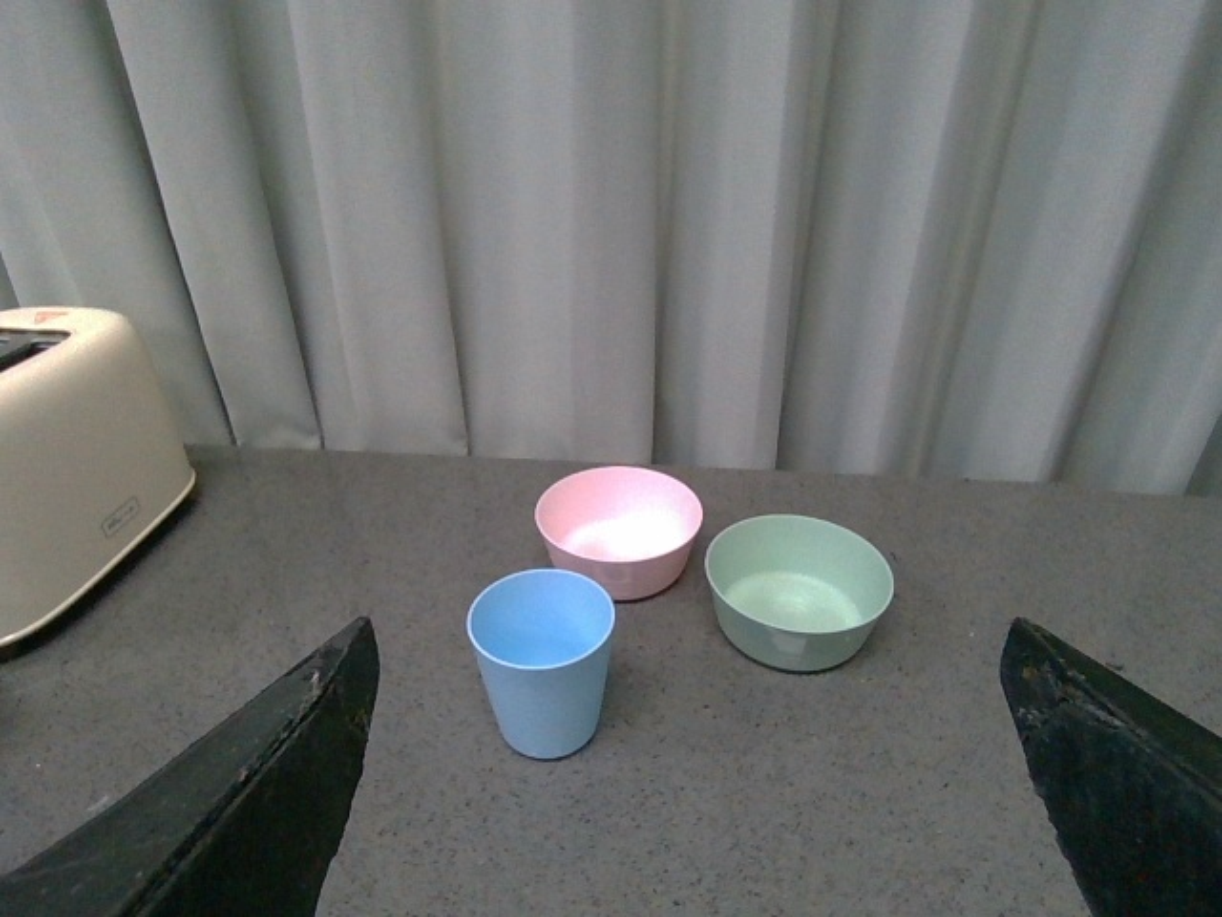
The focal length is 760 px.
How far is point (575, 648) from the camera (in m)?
0.445
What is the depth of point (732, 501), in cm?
65.1
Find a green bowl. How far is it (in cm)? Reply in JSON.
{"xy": [804, 587], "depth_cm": 53.9}
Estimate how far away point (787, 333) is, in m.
0.639
